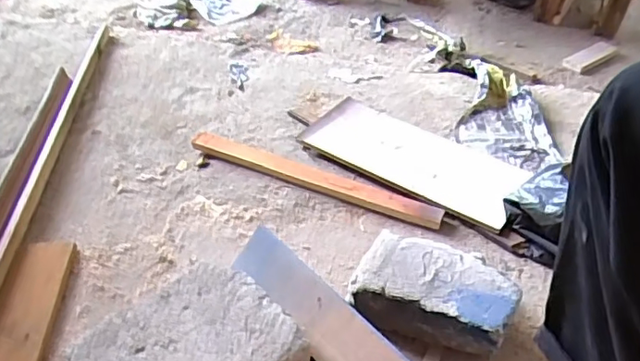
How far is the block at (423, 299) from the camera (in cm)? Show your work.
Edges: (355, 268), (513, 314)
Physical size ≈ 22.4 cm
Apparent size = sqrt((513 - 355)^2 + (314 - 268)^2) = 165 px
Focal length ≈ 560 px
Depth = focal length * physical size / apparent size = 560 * 22.4 / 165 = 76.0 cm
